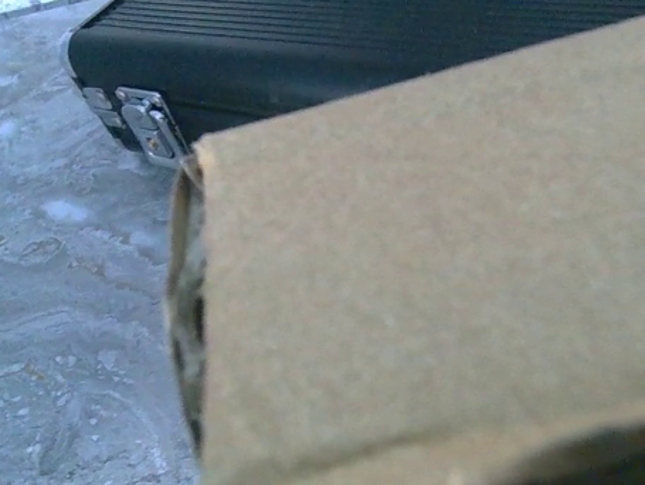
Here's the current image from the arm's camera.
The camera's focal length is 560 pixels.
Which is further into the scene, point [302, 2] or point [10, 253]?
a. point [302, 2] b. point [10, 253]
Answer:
b
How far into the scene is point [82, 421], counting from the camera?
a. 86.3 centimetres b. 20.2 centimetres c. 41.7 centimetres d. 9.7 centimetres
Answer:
b
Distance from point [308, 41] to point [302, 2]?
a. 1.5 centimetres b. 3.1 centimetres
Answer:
b
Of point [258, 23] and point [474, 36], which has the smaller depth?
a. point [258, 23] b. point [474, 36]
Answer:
b
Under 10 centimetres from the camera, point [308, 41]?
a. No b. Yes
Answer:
a
